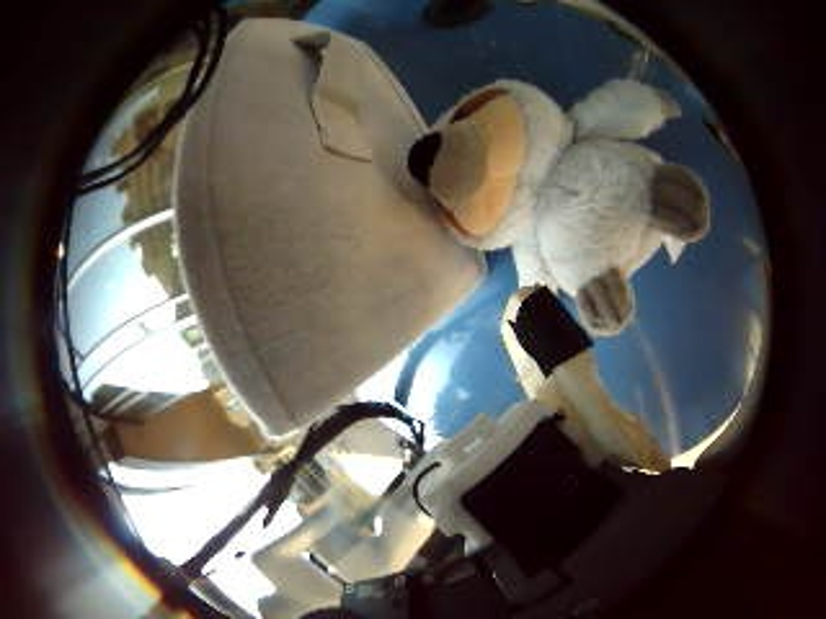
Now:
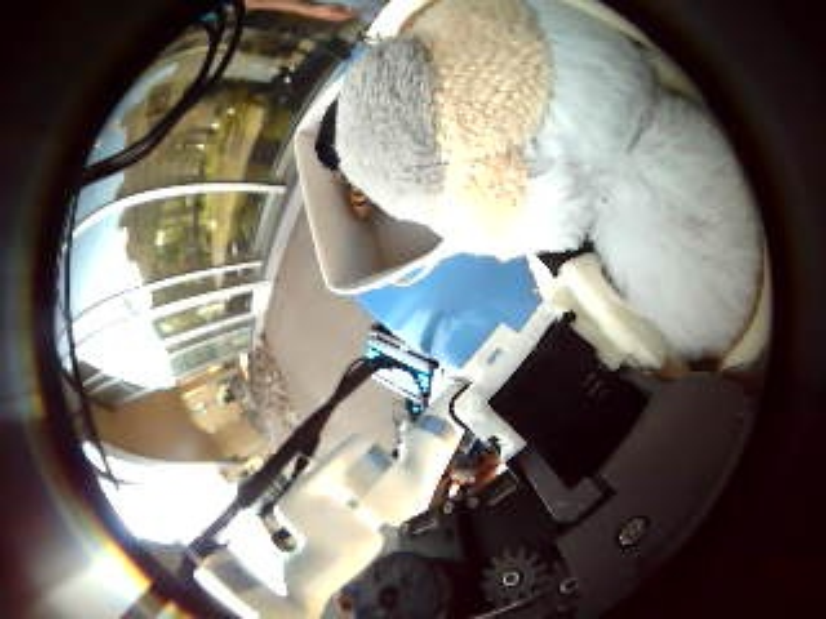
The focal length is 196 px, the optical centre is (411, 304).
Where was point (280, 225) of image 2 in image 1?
hidden
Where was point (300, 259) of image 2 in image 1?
hidden
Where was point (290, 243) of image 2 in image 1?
hidden
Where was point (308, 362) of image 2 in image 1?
hidden
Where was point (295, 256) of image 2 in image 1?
hidden
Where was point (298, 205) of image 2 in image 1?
hidden
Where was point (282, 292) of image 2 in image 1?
hidden
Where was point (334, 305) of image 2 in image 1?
hidden
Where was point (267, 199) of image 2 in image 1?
hidden
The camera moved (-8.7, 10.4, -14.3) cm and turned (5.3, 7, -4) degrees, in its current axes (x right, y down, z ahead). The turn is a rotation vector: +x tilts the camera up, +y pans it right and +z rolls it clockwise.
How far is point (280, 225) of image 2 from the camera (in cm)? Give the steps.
Match in image 1: hidden, so can't triangulate
Estimated depth ≈ 174.1 cm
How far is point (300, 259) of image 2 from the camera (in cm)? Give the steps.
Match in image 1: hidden, so can't triangulate
Estimated depth ≈ 197.3 cm
